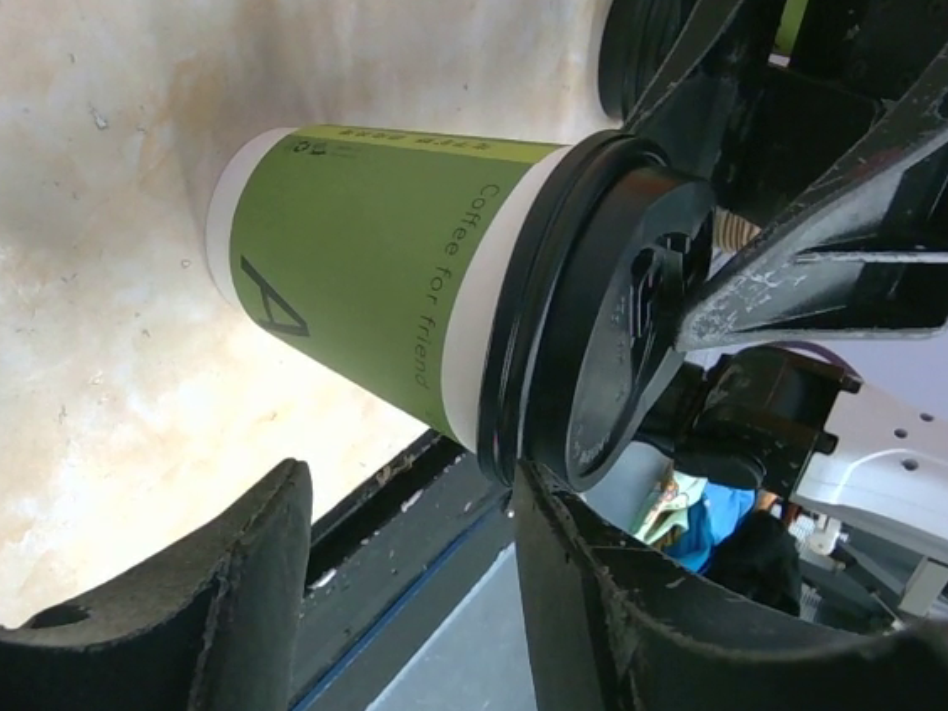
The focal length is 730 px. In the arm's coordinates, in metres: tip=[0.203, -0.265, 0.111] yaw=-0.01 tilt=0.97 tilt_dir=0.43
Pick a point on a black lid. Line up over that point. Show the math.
Black lid: pixel (594, 284)
Where the gripper would land: (124, 346)
Gap right in the image ~ 0.029 m
Gap up in the image ~ 0.038 m
Image right, in the arm's axes = (cos(yaw), sin(yaw)) = (cos(-0.01), sin(-0.01)) = (1.000, -0.010)
Image up, in the arm's axes = (-sin(yaw), cos(yaw)) = (0.010, 1.000)
Move = gap right * image right + gap up * image up = 0.029 * (1.000, -0.010) + 0.038 * (0.010, 1.000) = (0.029, 0.038) m
Goal = tip + move = (0.203, -0.265) + (0.029, 0.038) = (0.232, -0.227) m
Distance to move = sqrt(0.029**2 + 0.038**2) = 0.048 m
Lined up already (within 0.02 m)? 0.048 >= 0.02, so no
